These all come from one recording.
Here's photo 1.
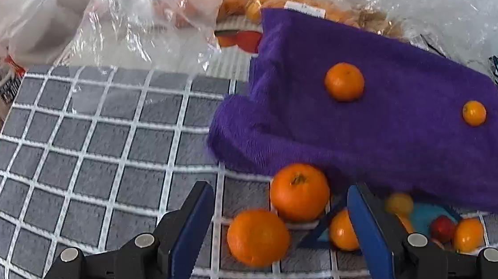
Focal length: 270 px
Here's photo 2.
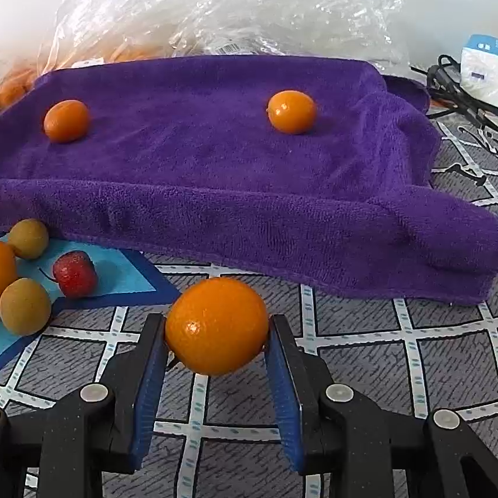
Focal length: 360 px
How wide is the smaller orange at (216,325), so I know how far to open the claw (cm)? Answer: 3.1 centimeters.
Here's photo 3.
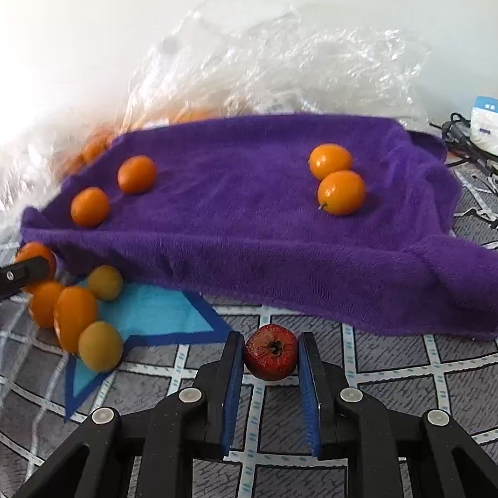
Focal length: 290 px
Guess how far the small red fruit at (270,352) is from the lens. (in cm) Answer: 10.6 centimeters.
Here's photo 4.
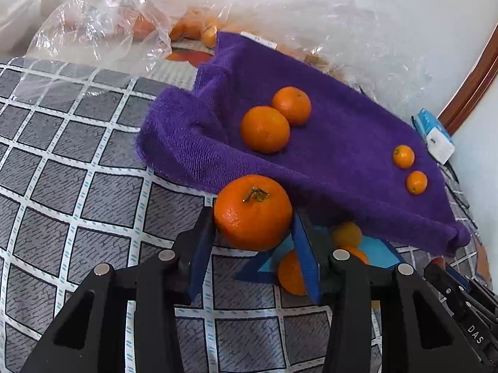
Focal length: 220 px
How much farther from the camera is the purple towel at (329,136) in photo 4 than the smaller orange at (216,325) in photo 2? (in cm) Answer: 13.9 centimeters.
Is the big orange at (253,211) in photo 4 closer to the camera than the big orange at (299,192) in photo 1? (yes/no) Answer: Yes.
